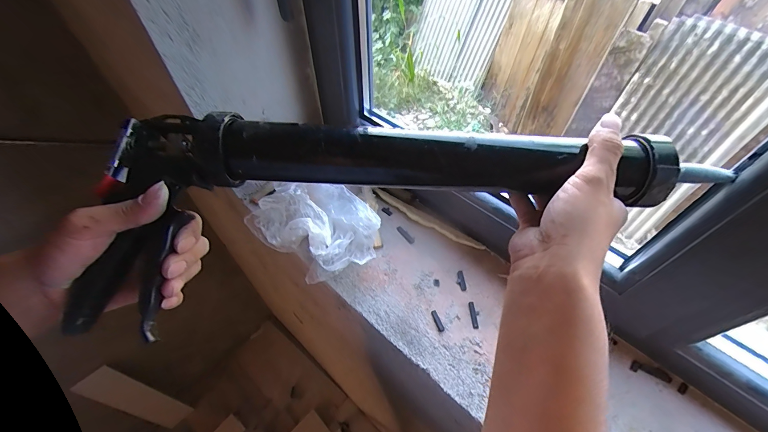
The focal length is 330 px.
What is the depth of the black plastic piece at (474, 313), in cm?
50.6
